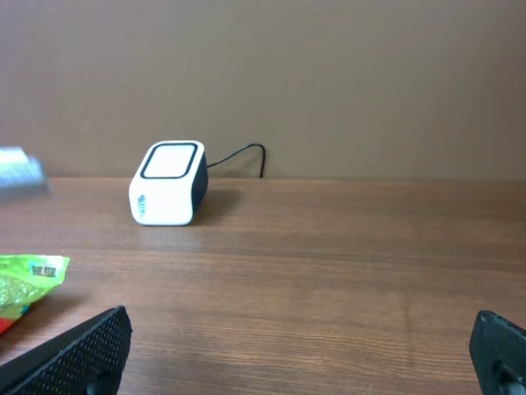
If the gripper were to line up with the green snack packet, would it shift left or right?
left
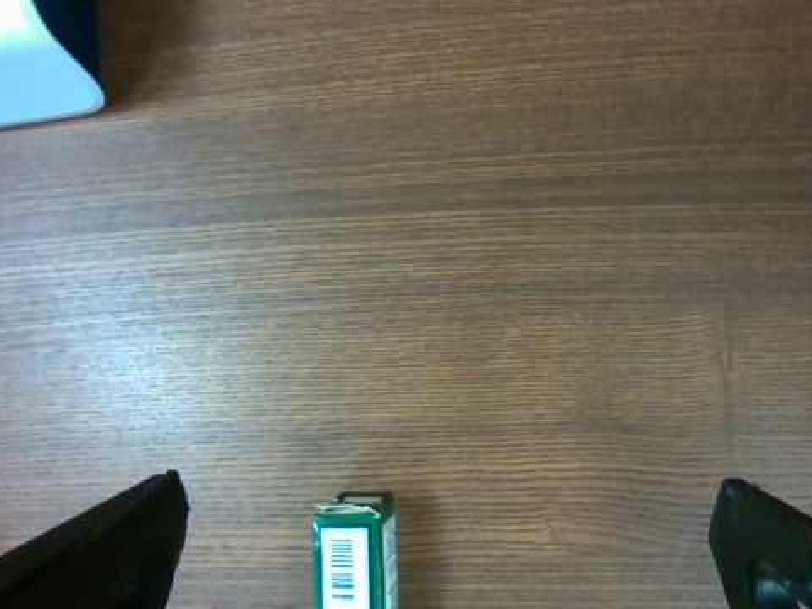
If the gripper were to line up with the green box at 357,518, would it shift left or right?
left
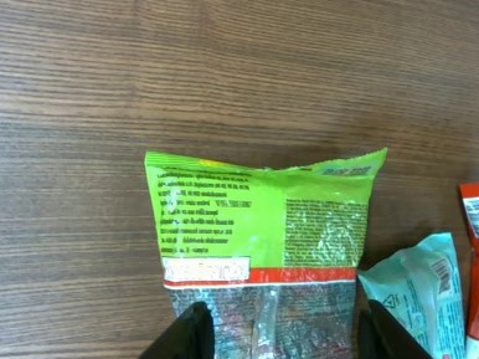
If the gripper were to line up with the green snack packet at 261,227, would it shift left or right?
left
